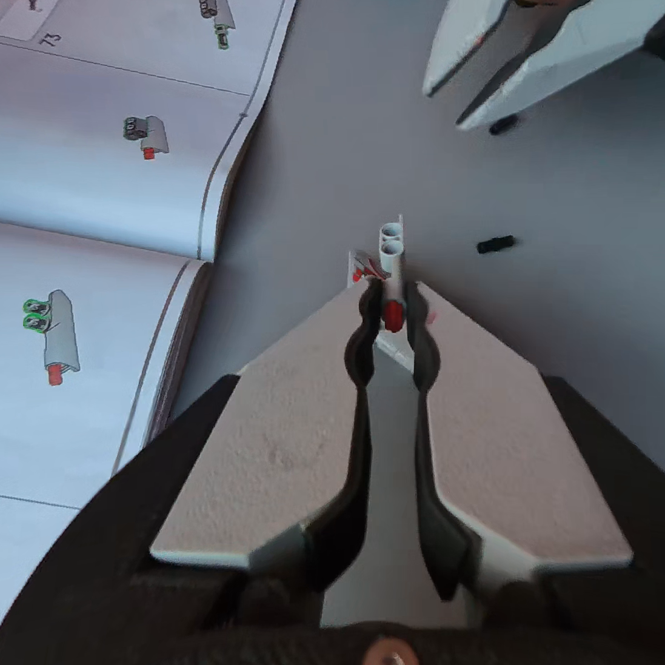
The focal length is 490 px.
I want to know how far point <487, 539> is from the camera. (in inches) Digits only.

2.5

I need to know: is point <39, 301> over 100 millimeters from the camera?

Yes.

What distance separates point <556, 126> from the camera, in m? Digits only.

0.237

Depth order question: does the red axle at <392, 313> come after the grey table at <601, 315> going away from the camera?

No.

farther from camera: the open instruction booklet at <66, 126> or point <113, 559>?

open instruction booklet at <66, 126>

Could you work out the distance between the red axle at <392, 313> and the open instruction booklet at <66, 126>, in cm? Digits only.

15.0

